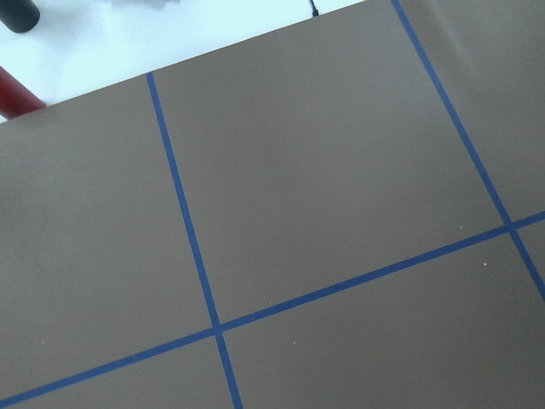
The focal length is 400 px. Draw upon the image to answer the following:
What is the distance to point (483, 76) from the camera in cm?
57.7

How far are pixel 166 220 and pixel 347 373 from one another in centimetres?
31.3

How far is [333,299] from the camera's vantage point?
51.1 centimetres

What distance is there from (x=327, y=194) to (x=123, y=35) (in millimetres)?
530

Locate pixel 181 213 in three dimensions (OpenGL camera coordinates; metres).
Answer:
(-0.128, -0.010, -0.557)

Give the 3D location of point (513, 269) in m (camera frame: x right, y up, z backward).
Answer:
(0.308, -0.081, -0.502)

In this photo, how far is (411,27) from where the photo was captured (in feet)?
1.996

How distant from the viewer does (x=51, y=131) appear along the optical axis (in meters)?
0.608

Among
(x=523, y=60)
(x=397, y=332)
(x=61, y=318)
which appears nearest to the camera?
(x=397, y=332)

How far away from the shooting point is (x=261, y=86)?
1.974ft

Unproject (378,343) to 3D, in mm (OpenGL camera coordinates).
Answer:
(132, -172, -493)

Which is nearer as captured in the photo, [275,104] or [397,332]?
[397,332]

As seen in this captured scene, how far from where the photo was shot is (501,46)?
587 millimetres

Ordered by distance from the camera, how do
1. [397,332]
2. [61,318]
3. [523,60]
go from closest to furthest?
[397,332] → [61,318] → [523,60]

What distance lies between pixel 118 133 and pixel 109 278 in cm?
21.7

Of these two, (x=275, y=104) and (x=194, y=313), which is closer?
(x=194, y=313)

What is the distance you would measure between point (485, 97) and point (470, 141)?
0.245 feet

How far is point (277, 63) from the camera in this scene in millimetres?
610

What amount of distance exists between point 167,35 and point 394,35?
42.4cm

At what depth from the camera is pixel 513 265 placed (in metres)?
0.504

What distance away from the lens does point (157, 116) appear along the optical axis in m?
0.602

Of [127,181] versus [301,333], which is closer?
[301,333]

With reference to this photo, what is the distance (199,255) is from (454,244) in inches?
13.32
